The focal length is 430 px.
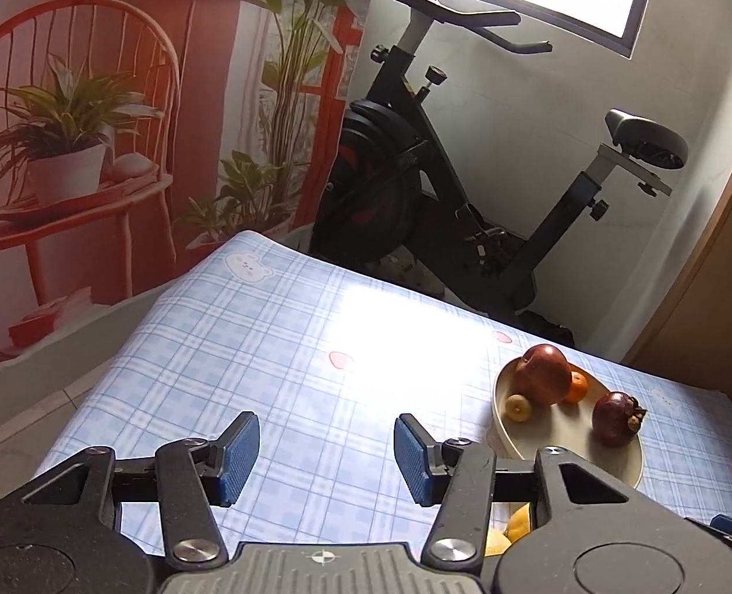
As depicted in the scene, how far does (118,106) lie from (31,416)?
611mm

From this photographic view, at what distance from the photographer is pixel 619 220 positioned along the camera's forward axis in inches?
42.10

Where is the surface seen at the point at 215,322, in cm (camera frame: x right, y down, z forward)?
(-14.2, 2.3, 39.4)

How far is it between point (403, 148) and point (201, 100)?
560mm

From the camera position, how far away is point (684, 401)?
0.519 metres

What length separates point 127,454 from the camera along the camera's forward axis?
0.857 ft

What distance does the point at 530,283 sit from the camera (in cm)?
107.5

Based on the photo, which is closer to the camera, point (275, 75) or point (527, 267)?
point (275, 75)

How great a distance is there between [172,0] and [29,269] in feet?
1.544

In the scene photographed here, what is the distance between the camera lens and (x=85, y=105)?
19.19 inches

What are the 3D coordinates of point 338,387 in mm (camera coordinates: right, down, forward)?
(-23, 77, 364)

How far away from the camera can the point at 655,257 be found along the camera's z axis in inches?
35.02

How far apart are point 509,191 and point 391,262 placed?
0.427 metres

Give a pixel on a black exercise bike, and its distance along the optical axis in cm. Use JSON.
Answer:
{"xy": [456, 181], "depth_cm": 104.7}

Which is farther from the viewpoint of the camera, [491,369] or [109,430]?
[491,369]

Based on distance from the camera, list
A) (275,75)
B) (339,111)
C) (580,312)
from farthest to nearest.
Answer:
(580,312)
(339,111)
(275,75)

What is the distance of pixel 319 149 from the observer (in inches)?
39.29

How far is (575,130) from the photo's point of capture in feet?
3.508
